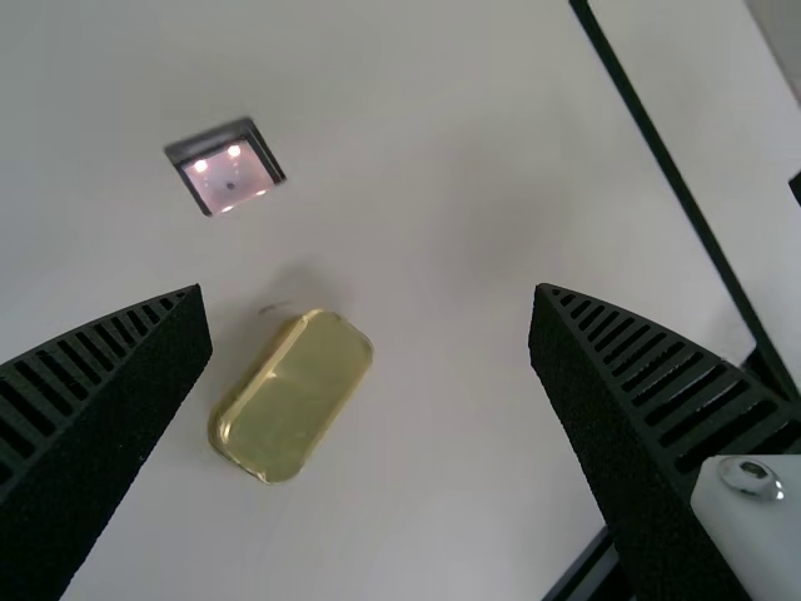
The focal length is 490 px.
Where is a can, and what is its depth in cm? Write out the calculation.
Location: (294, 398)
Edge pixels: (239, 465), (342, 317)
Apparent size = sqrt((342 - 239)**2 + (465 - 317)**2) = 180 px
Physical size ~ 9.2 cm
Distance from the camera = focal length * physical size / apparent size = 490 * 9.2 / 180 = 25.0 cm
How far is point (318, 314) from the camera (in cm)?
27.0
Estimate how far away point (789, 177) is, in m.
0.594
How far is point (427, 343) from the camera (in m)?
0.354
